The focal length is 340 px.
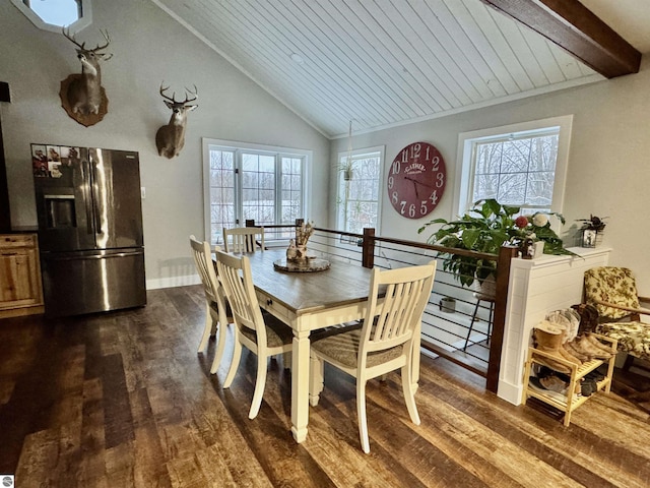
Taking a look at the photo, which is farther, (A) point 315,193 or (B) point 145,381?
(A) point 315,193

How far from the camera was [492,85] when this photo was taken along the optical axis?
363 cm

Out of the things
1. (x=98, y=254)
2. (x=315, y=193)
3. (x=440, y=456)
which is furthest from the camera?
(x=315, y=193)

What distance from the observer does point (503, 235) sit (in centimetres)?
290

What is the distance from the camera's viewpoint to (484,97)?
3.82 m

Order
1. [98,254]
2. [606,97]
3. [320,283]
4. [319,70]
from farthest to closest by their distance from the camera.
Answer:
1. [319,70]
2. [98,254]
3. [606,97]
4. [320,283]

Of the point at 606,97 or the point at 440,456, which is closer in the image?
the point at 440,456

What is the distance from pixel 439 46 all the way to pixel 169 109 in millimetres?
3474

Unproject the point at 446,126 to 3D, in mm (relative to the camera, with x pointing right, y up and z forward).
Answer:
(1522, 1471, 4309)

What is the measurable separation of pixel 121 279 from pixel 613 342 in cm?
458

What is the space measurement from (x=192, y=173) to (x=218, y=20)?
1.98 m

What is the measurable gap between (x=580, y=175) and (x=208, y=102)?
462 cm

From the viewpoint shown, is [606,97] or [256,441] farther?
[606,97]

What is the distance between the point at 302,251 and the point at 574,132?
2778mm

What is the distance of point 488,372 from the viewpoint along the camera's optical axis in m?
2.48

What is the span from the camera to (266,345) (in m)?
2.09

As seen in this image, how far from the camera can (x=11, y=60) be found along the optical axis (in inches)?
150

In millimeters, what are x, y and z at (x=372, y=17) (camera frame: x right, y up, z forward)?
(452, 2162, 3287)

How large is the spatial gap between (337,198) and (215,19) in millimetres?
3148

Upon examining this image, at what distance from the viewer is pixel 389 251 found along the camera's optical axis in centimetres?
520

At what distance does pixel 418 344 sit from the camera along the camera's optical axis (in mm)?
2389

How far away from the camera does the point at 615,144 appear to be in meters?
2.96

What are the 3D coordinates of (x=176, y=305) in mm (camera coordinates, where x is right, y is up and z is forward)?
(-1817, -750, 4195)
